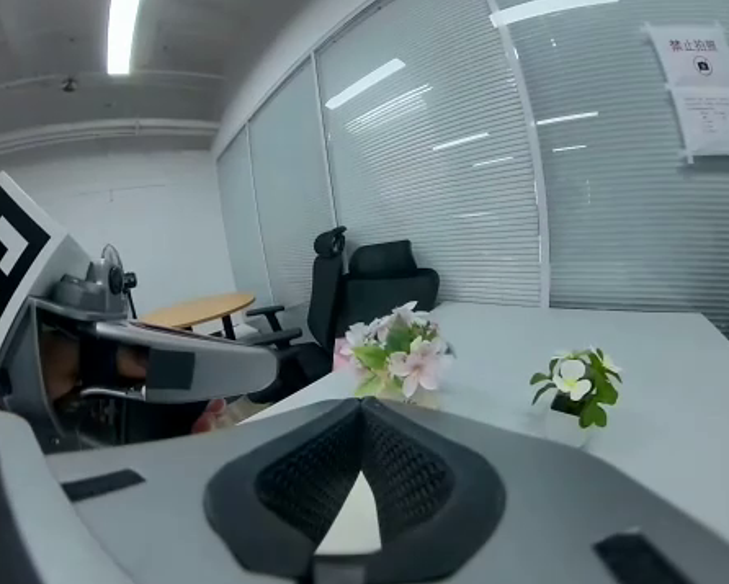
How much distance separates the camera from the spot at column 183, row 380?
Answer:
9.7 centimetres
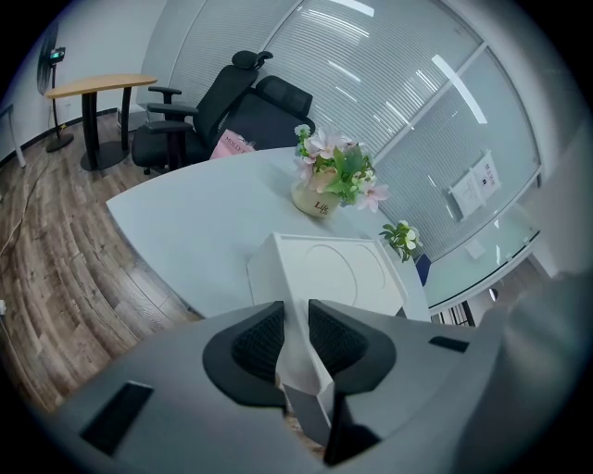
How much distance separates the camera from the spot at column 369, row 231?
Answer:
51.6 centimetres
